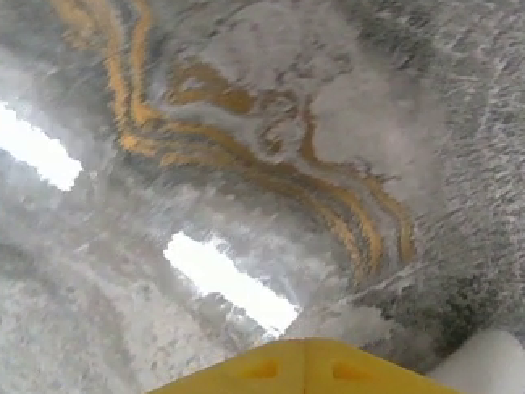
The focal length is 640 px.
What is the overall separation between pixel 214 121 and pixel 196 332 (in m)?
0.04

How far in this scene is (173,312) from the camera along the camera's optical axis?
11.6 cm

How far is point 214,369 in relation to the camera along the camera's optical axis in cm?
8.2

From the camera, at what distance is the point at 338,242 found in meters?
0.11

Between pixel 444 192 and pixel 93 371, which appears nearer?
pixel 444 192

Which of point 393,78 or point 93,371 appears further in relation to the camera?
point 93,371

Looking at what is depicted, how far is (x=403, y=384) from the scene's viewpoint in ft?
0.25

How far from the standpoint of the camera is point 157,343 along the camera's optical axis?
120 mm

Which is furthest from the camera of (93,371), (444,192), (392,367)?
(93,371)

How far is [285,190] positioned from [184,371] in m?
0.04

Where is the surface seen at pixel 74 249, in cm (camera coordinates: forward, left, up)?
(10.9, 3.1, -0.9)

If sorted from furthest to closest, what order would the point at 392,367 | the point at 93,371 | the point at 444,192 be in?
the point at 93,371
the point at 444,192
the point at 392,367

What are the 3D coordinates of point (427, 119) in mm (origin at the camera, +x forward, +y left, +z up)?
(95, -25, 12)

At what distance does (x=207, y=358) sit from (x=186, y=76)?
5.6 cm

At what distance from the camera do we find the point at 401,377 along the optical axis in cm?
7.8

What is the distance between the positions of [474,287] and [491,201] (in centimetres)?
1.8

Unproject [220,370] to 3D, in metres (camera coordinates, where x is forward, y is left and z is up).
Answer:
(0.082, 0.005, -0.022)

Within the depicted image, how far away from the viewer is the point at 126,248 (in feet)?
0.35

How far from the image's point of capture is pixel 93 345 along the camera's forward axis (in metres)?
0.12

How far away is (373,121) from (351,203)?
1.5 cm

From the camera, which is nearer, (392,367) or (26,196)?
(392,367)

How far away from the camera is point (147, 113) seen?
95 mm

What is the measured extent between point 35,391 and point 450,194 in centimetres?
8.6
